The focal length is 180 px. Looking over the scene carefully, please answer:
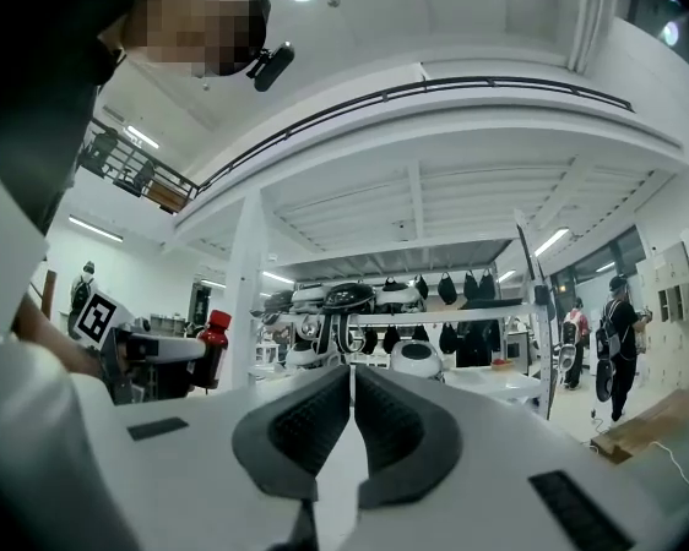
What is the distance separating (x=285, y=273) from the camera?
5.444ft

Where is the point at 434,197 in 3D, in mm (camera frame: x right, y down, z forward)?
(1076, -947, 2004)

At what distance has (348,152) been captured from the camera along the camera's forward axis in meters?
1.283

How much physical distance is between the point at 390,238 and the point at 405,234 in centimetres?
26.6

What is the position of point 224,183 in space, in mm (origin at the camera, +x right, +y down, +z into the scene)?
(-1431, -1099, 1895)

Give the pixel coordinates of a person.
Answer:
(612, 336)

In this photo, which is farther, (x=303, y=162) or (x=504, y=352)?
(x=303, y=162)

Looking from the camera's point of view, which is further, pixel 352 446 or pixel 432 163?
pixel 432 163

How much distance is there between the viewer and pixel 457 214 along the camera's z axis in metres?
2.256

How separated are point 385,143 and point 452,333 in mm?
1521

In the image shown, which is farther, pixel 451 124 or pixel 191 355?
pixel 451 124

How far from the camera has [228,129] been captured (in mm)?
2959

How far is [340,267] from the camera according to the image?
4.775 feet

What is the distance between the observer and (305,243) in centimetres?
316.0

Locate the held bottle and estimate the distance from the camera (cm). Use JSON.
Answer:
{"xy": [211, 347], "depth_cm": 20.1}

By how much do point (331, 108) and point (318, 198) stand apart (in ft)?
3.974

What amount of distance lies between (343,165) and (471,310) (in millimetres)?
1390

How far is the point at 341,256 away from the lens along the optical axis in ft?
3.922

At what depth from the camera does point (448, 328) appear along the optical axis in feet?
4.280
